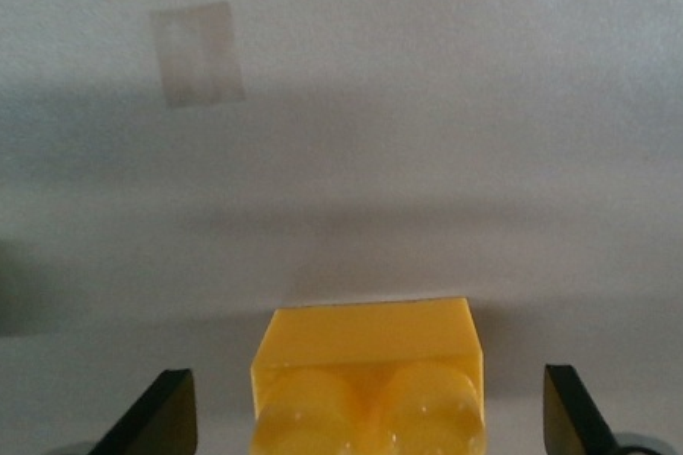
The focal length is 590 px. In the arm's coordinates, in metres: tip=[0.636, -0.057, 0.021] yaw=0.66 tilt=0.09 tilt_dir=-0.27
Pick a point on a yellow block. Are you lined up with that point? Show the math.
Yellow block: pixel (370, 394)
Going straight down, the gripper lands at: (372, 378)
Gap right in the image: about 0.000 m
Gap up in the image: about -0.003 m
Image right, in the arm's axes = (cos(yaw), sin(yaw)) = (cos(0.66), sin(0.66)) = (0.790, 0.613)
Image up, in the arm's axes = (-sin(yaw), cos(yaw)) = (-0.613, 0.790)
Move = gap right * image right + gap up * image up = 0.000 * (0.790, 0.613) + (-0.003) * (-0.613, 0.790) = (0.002, -0.002) m
New position = tip + move = (0.636, -0.057) + (0.002, -0.002) = (0.638, -0.059) m
Length of the move = sqrt(0.002^2 + (-0.002)^2) = 0.003 m
Lined up (within 0.02 m)? 0.003 < 0.02, so yes
